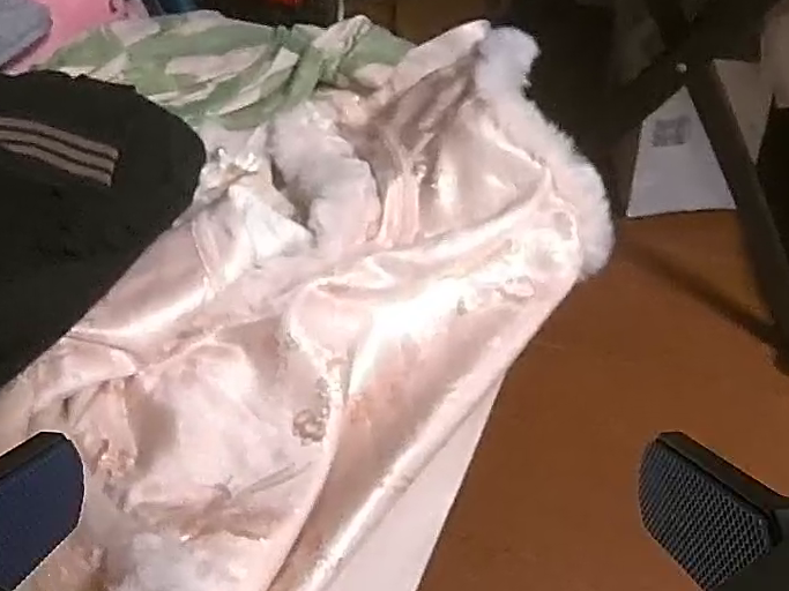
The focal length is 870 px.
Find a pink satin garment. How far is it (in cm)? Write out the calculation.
Pixel: (358, 271)
Edge pixels: (175, 226), (412, 478)
Apparent size = √((412 − 175)² + (478 − 226)²) = 346 px
Physical size ≈ 20.3 cm
Depth = focal length × physical size / apparent size = 870 × 20.3 / 346 = 51.0 cm
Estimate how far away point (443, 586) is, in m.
0.901
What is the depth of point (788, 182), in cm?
100.1
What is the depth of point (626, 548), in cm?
90.1
